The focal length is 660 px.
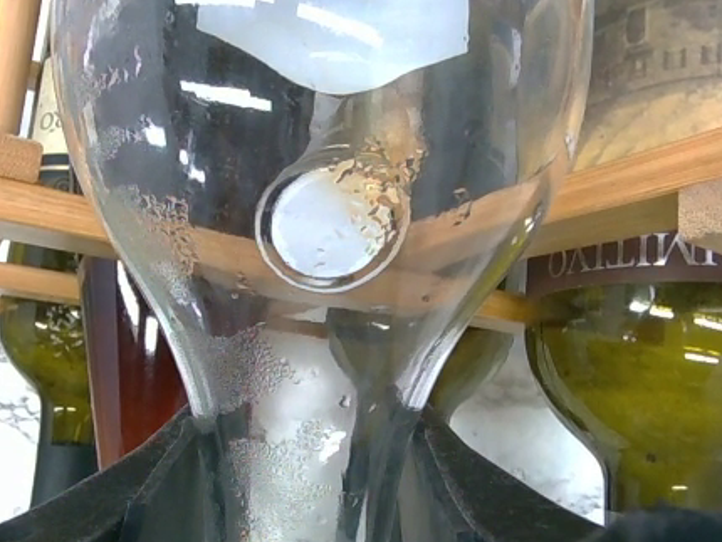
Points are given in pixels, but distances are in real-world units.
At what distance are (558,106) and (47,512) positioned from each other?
0.092m

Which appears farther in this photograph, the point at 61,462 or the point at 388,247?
the point at 61,462

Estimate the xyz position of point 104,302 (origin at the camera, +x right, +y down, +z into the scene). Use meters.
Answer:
(-0.078, 0.010, 0.199)

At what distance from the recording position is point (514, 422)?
0.323 meters

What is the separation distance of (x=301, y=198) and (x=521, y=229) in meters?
0.037

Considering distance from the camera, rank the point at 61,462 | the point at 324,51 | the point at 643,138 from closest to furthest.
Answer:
the point at 324,51, the point at 643,138, the point at 61,462

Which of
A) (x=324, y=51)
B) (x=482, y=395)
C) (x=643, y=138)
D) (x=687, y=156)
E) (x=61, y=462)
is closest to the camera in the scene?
(x=324, y=51)

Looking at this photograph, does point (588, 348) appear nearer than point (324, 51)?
No

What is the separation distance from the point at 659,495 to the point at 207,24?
145 mm

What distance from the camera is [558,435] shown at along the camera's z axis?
0.317m

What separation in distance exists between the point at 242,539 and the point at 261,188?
0.198 ft

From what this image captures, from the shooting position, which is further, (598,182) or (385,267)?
(598,182)

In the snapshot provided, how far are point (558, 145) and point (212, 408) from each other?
0.069 metres

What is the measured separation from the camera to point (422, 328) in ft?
0.340

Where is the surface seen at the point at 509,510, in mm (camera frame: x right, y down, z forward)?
(18, 29, 78)

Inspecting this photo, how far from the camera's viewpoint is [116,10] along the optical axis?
9.0 cm

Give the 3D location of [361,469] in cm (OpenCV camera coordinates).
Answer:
(0.0, 3.3, 10.9)

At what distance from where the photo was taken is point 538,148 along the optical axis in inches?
4.01

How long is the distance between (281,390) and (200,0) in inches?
2.21

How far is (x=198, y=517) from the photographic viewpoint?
4.10 inches

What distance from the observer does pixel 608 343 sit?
0.163 m

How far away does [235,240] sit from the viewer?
0.093 metres

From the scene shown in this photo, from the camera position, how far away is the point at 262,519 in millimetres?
108
